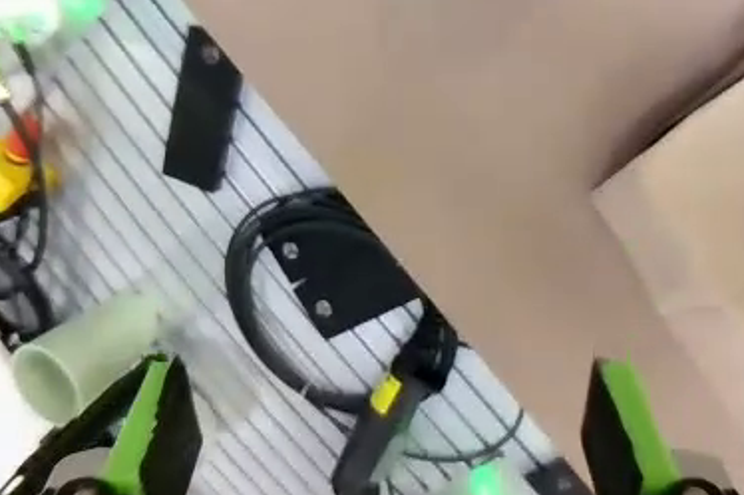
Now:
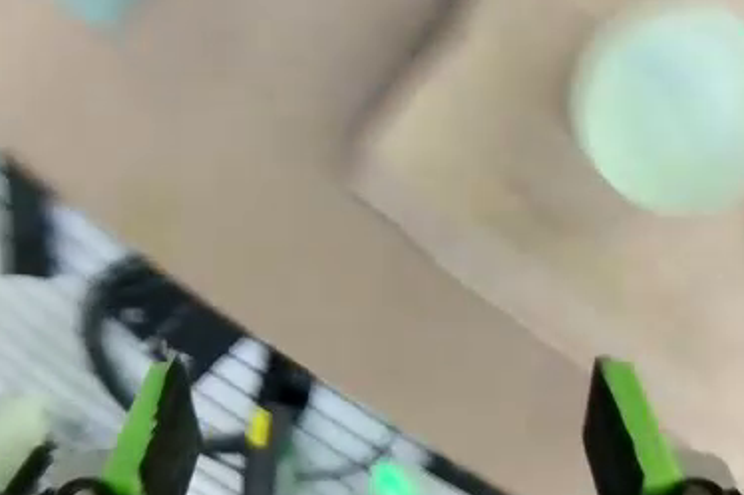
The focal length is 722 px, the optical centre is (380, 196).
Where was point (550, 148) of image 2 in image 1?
out of view
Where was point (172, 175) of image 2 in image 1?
[407, 136]
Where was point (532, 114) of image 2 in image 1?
out of view
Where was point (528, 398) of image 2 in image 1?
[679, 446]
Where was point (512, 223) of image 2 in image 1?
[735, 282]
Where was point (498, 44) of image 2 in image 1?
out of view
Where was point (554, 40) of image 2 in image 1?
out of view
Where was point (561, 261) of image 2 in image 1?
out of view
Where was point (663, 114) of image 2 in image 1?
out of view
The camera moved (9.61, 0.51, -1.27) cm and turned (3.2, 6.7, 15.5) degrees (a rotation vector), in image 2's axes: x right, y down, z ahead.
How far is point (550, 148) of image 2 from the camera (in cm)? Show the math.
Match in image 1: out of view, so can't triangulate
Depth ≈ 42.1 cm
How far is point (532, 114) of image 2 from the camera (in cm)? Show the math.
Match in image 1: out of view, so can't triangulate
Depth ≈ 41.5 cm
